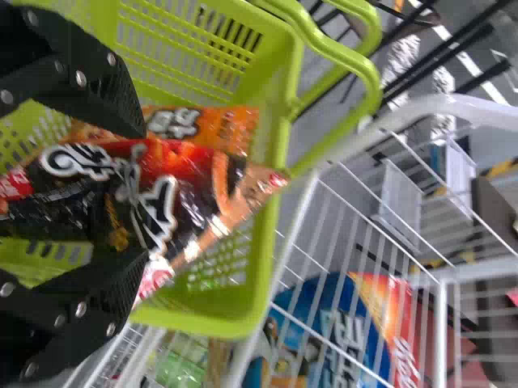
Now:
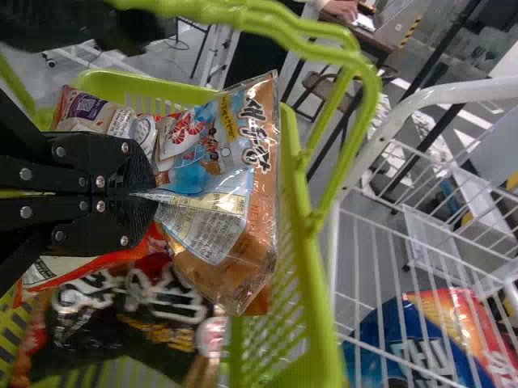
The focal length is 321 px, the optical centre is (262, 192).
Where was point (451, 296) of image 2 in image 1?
[388, 283]
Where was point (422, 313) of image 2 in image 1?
[358, 292]
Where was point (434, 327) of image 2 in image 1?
[362, 307]
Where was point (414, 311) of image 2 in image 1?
[351, 289]
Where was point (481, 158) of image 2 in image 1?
[480, 138]
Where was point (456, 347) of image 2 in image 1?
[374, 328]
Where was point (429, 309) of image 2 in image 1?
[365, 290]
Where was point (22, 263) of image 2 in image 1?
on the gripper
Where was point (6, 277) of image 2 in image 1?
on the gripper
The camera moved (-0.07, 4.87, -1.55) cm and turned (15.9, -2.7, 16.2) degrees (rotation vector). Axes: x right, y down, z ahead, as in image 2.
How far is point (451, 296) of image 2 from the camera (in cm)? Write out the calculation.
In image 1: (388, 283)
Lens distortion: small
Without the rotation = (388, 283) rotated by (-15.9, 2.7, -16.2) degrees = (458, 343)
Shift in y = 343 - 296 = 47 px
Pixels from centre = 343 - 192 = 151 px
Depth = (focal length · move down - pixels from centre · move ahead) / shift = (321 · 4.87 - 151 · (-1.55)) / 47 = (1563.27 - (-234.05)) / 47 = 1797.32 / 47 = 38.2 cm
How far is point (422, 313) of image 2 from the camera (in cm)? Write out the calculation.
In image 1: (358, 292)
Lens distortion: small
Without the rotation = (358, 292) rotated by (-15.9, 2.7, -16.2) degrees = (429, 364)
Shift in y = 364 - 313 = 51 px
Pixels from centre = 364 - 192 = 172 px
Depth = (focal length · move down - pixels from centre · move ahead) / shift = (321 · 4.87 - 172 · (-1.55)) / 51 = (1563.27 - (-266.6)) / 51 = 1829.87 / 51 = 35.9 cm
